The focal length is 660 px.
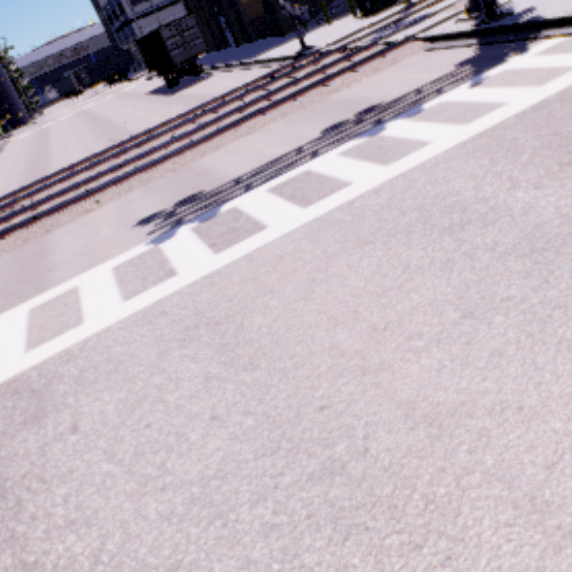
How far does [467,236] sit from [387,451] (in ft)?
9.65

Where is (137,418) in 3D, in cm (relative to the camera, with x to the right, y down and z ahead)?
(-135, 115, 602)

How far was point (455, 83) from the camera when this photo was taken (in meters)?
12.4

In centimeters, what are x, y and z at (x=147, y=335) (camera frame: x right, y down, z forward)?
(-159, 53, 755)

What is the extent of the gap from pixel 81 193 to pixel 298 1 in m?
27.4

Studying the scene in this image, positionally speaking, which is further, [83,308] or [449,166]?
[83,308]

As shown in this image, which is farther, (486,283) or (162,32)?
(162,32)

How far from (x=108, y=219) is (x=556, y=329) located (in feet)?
35.1

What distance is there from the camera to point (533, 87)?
10181mm

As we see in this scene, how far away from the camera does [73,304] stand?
9608 millimetres

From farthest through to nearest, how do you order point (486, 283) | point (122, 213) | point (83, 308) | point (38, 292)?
point (122, 213)
point (38, 292)
point (83, 308)
point (486, 283)

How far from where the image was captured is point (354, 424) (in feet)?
15.7

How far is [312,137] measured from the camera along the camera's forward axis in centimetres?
1309

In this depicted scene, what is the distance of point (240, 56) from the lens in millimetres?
37418

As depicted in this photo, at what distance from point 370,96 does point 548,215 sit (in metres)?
8.89

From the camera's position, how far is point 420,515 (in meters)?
3.86

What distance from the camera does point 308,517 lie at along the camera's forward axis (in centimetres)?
418

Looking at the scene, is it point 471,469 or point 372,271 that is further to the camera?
point 372,271

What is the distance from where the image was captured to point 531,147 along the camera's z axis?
8.03m

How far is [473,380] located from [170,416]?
8.56 feet

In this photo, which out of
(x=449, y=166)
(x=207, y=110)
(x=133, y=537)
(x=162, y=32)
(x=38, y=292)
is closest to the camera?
(x=133, y=537)

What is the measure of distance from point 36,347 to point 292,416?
4.80 m

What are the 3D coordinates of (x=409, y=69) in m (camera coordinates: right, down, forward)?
(2.93, -5.22, 15.42)
